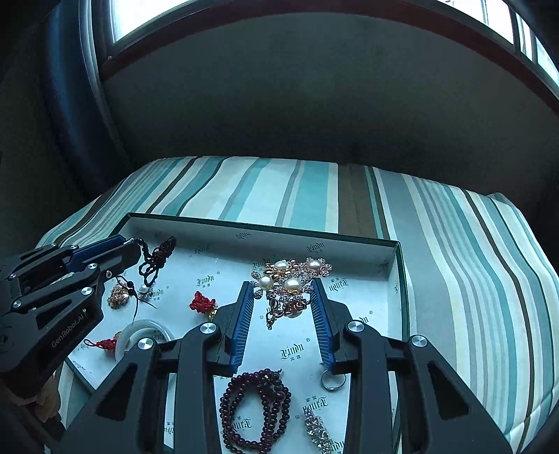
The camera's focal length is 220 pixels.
Tell me how far into the scene the surface at 338,283 sits, measured from the camera. Measure in inches. Number only.
7.5
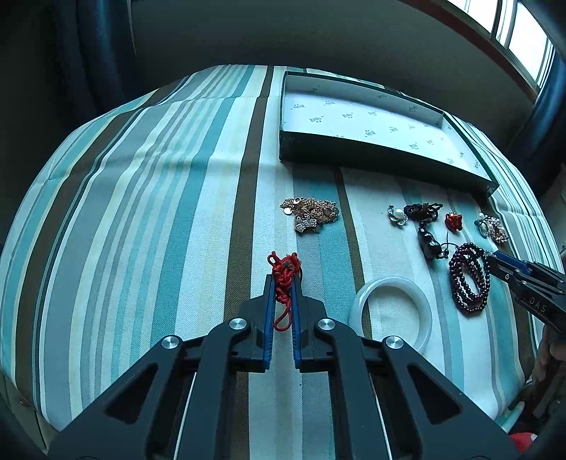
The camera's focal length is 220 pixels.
Tell me how far into the scene the surface at 204,118 sits, measured from the camera. Measure in inches. Number only.
9.9
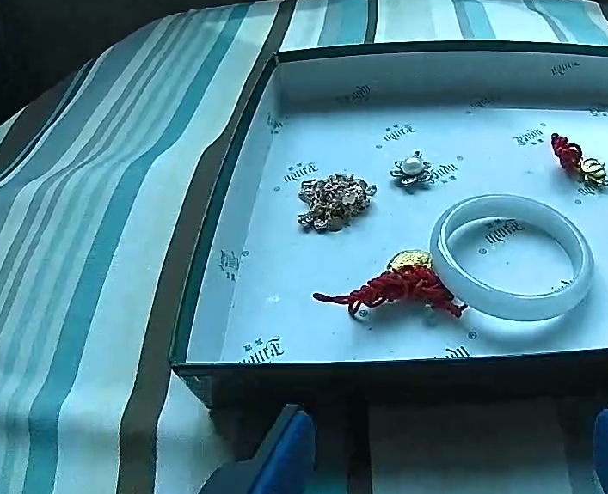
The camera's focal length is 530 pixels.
Tell me how far into the scene the surface at 64,63 sits, measured from the camera. Measure in inches. Number only.
32.2
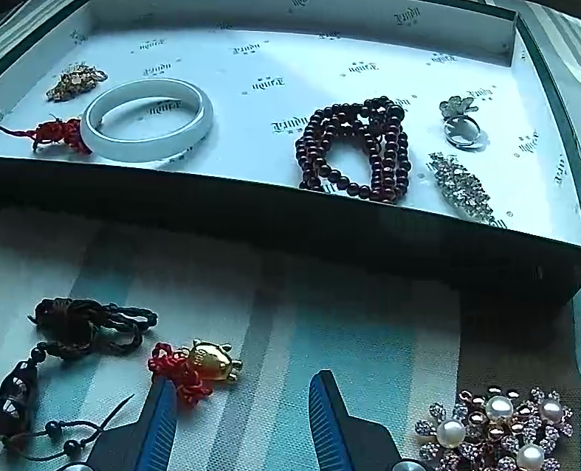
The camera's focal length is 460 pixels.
Tell me how far into the scene the surface at 100,25 sits, measured from the camera. Measure in inches. Number only.
12.8
